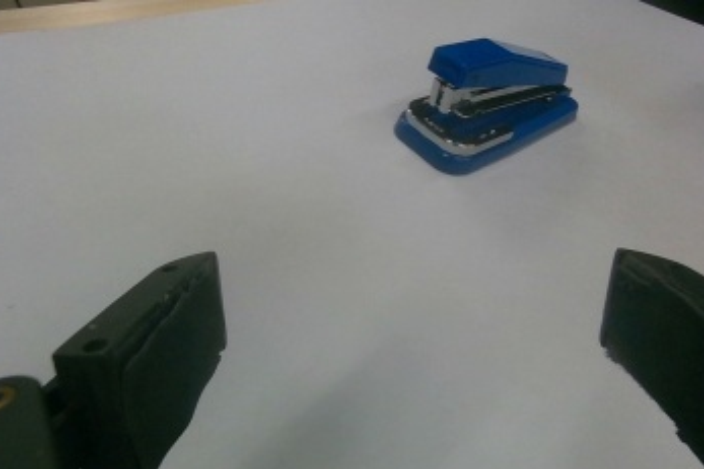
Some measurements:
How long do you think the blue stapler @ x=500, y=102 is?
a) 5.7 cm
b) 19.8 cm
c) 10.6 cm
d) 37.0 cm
c) 10.6 cm
